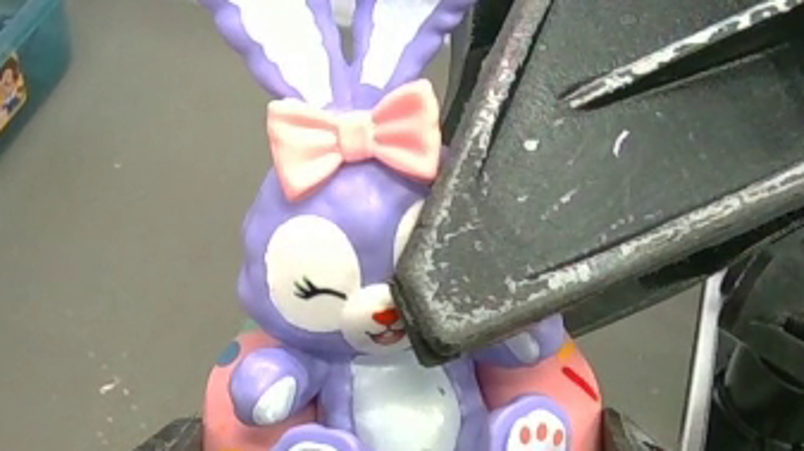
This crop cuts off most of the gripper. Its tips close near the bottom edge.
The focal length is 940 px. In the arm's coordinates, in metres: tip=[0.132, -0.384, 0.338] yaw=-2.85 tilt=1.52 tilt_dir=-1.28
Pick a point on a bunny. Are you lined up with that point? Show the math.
Bunny: pixel (409, 437)
Where the gripper would land, going straight down: (402, 441)
Offset right in the image ~ 0.002 m
Offset up in the image ~ -0.011 m
Image right, in the arm's axes = (cos(yaw), sin(yaw)) = (cos(-2.85), sin(-2.85)) = (-0.958, -0.287)
Image up, in the arm's axes = (-sin(yaw), cos(yaw)) = (0.287, -0.958)
Move = offset right * image right + offset up * image up = 0.002 * (-0.958, -0.287) + (-0.011) * (0.287, -0.958) = (-0.005, 0.010) m
Goal = tip + move = (0.132, -0.384) + (-0.005, 0.010) = (0.127, -0.374) m
Distance to move = sqrt((-0.005)**2 + 0.010**2) = 0.011 m
Lined up (within 0.02 m)? 0.011 < 0.02, so yes
